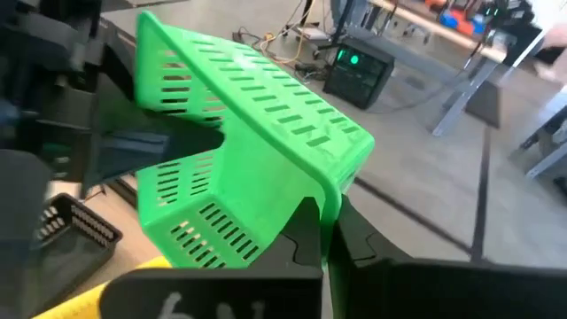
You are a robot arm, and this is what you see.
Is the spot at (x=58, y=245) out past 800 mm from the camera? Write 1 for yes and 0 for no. 0
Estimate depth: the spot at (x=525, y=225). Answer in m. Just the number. 2.243
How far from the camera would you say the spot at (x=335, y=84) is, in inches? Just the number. 107.8
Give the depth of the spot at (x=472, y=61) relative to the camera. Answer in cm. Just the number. 243.6
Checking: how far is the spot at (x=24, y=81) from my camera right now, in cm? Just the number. 10.0
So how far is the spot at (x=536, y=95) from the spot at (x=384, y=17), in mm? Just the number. 3409
